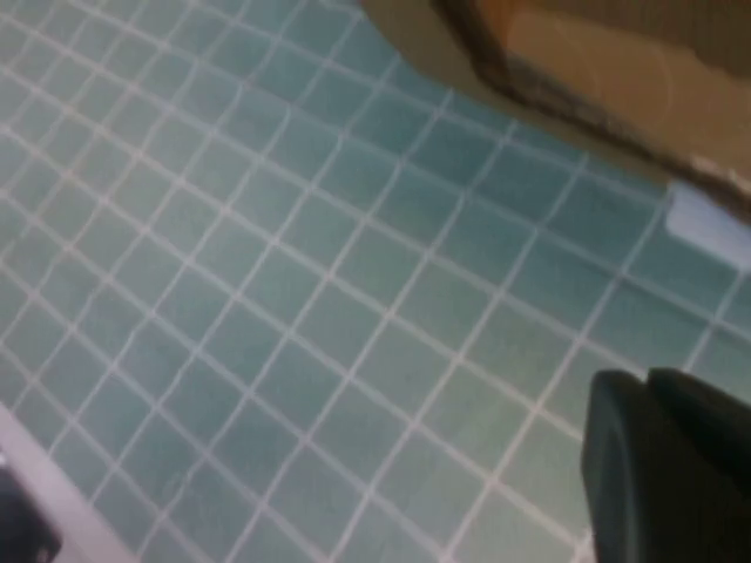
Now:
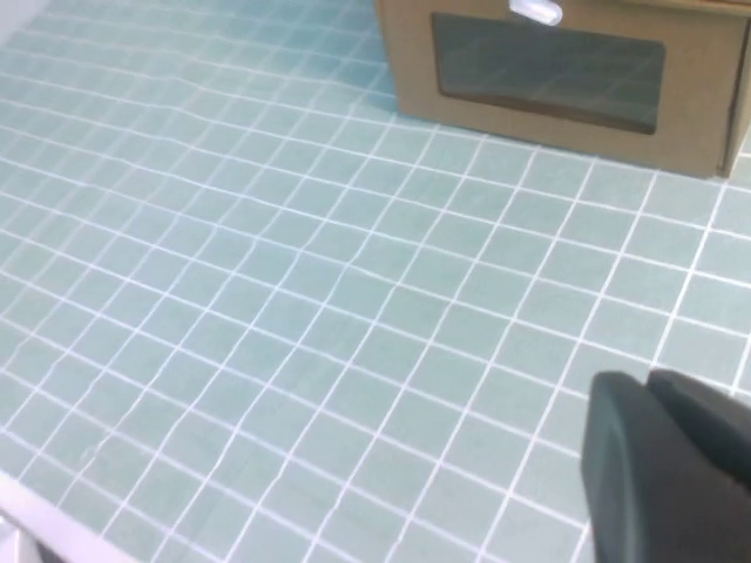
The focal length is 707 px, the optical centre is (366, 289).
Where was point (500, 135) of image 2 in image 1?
out of view
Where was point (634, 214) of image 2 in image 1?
out of view
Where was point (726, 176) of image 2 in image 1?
out of view
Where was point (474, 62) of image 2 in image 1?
out of view
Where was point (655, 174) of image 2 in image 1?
out of view
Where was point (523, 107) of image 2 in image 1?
out of view
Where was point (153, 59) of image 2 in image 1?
out of view
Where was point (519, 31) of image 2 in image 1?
out of view
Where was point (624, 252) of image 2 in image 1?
out of view
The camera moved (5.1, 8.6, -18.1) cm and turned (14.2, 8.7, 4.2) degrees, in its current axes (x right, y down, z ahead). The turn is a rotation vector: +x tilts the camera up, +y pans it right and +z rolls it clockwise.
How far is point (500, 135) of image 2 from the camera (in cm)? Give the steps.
Match in image 1: out of view, so can't triangulate
Depth: about 60.6 cm
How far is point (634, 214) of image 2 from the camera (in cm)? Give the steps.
Match in image 1: out of view, so can't triangulate
Depth: about 53.8 cm
